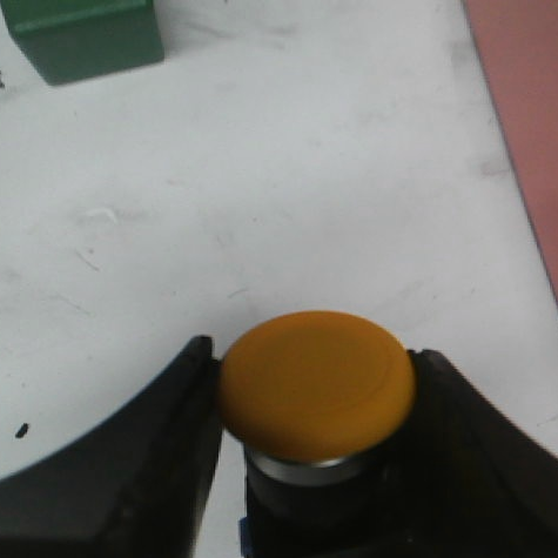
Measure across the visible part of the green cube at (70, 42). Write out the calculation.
Actual span: about 5.2 cm
Endpoints: (17, 42), (161, 42)
Span in pixels = 161 - 17 = 144 px
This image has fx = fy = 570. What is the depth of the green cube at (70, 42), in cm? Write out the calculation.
Depth = focal length * actual span / span in pixels = 570 * 5.2 / 144 = 20.6 cm
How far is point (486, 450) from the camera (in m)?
0.083
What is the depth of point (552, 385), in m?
0.261
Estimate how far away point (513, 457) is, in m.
0.081
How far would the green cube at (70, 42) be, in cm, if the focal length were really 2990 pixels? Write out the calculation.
Depth = focal length * actual span / span in pixels = 2990 * 5.2 / 144 = 108.0 cm
